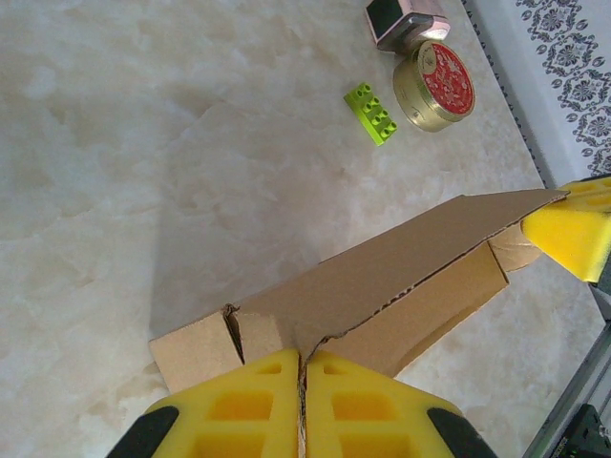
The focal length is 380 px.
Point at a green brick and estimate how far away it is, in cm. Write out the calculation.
Pixel: (371, 113)
Edges: (354, 89), (388, 137)
Span in the image = √((388 − 354)² + (137 − 89)²) = 59 px
True span ≈ 6.1 cm
Distance = focal length × true span / span in the image = 380 × 6.1 / 59 = 39.3 cm
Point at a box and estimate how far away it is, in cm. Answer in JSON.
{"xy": [382, 277], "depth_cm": 11.8}
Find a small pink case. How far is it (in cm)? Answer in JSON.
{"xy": [406, 19], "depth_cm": 40.1}
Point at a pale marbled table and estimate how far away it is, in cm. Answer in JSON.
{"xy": [143, 143], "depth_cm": 27.3}
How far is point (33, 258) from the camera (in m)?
0.222
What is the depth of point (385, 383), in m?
0.073
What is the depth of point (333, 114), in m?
0.379
